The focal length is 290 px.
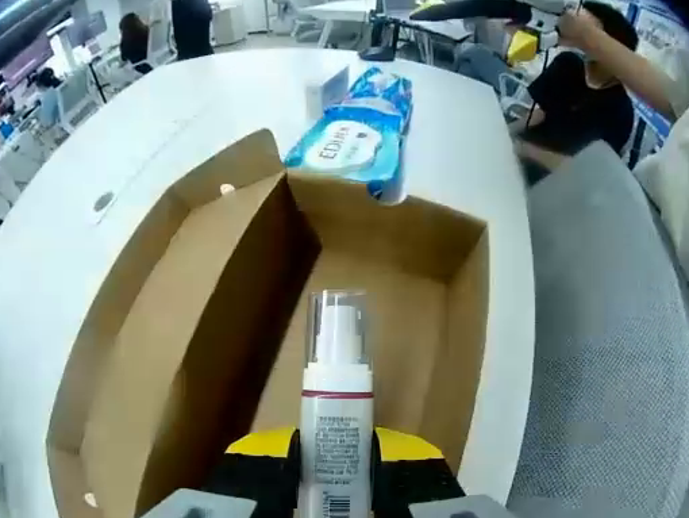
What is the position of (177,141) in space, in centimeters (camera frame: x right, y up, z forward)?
(-27.4, 20.8, 39.1)

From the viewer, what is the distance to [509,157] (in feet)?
1.29

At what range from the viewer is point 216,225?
205 mm

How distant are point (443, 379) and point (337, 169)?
21.8 centimetres

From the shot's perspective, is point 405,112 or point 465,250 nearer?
point 465,250

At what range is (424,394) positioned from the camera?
201 mm

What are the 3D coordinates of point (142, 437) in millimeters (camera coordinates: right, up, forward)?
(-114, -95, 105)

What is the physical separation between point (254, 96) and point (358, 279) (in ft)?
1.43

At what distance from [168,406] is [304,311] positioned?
0.14m

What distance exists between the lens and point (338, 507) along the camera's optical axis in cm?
7.2

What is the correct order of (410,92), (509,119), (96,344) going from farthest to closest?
(509,119) → (410,92) → (96,344)

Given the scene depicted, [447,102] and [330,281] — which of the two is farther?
[447,102]

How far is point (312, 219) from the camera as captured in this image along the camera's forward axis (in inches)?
9.12

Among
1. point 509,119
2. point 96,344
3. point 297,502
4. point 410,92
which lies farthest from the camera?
point 509,119

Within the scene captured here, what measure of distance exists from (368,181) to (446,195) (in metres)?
0.11

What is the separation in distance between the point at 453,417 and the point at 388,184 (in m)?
0.23

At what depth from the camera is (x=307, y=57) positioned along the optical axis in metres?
0.61

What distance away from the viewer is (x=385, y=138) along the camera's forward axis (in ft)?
1.05

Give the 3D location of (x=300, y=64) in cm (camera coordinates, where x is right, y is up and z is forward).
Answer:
(-10.1, 48.4, 57.5)

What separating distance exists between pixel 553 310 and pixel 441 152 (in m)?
0.26

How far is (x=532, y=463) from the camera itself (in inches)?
6.85

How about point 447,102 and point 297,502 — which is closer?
point 297,502

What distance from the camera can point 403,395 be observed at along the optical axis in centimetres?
20.0
